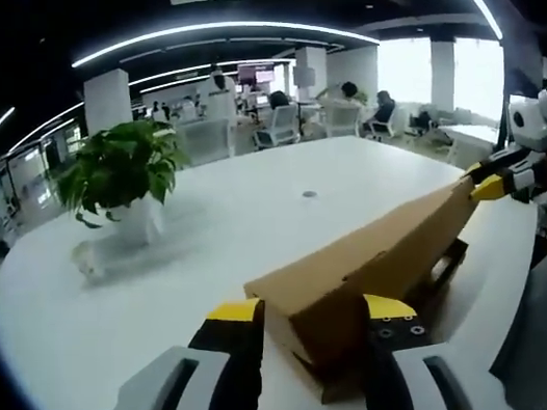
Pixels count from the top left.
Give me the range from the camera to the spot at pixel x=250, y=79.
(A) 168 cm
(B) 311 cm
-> B
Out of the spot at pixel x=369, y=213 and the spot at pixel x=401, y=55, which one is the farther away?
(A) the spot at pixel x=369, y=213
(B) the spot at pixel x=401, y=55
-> B
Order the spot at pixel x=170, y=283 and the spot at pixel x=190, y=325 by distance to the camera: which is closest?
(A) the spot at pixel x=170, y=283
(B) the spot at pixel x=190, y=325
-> B
